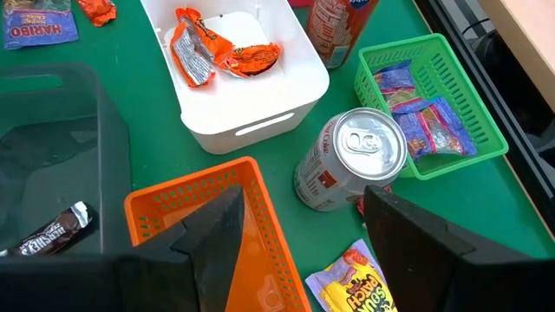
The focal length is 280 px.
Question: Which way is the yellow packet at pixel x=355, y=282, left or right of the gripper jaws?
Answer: right

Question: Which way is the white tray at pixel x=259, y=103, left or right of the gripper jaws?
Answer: left

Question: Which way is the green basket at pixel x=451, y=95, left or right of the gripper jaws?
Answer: right

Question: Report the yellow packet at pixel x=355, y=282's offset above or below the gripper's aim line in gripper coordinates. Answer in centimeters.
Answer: down 14.5

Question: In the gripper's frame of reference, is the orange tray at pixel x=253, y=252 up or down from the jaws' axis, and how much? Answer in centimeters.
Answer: down 13.0

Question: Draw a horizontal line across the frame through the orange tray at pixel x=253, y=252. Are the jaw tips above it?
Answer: yes

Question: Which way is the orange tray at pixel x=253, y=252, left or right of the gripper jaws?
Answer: left

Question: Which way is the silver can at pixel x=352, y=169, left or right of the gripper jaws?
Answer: right

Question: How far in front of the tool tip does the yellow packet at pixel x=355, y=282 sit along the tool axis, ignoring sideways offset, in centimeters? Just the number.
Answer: 10.7

